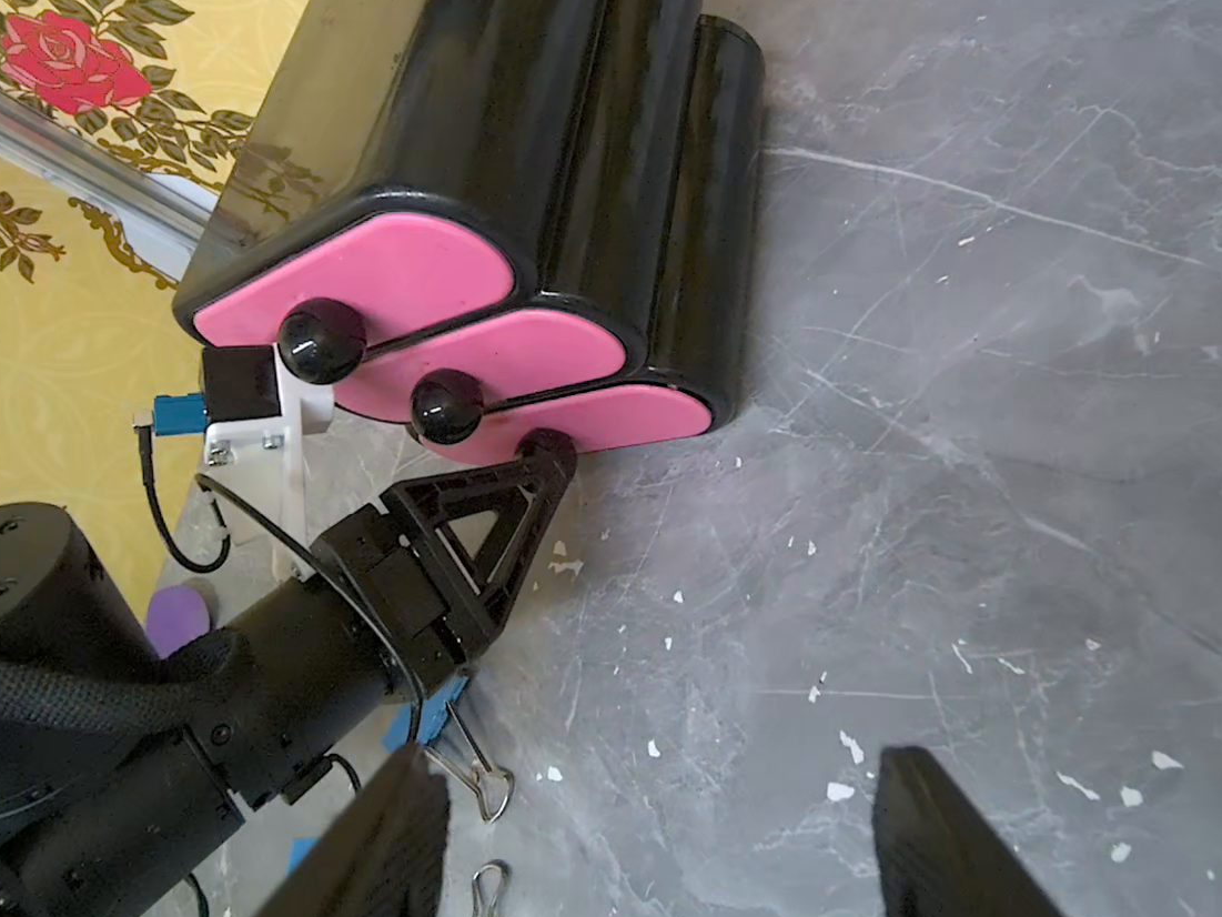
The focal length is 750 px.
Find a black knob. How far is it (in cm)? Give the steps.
Location: (323, 329)
Endpoints: (278, 341), (365, 341)
Span in the image = 365 - 278 = 87 px
Physical span ~ 3.0 cm
Distance = focal length * physical span / span in the image = 750 * 3.0 / 87 = 25.9 cm
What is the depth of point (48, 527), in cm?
22.1
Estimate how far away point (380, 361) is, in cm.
31.8
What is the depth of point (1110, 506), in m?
0.235
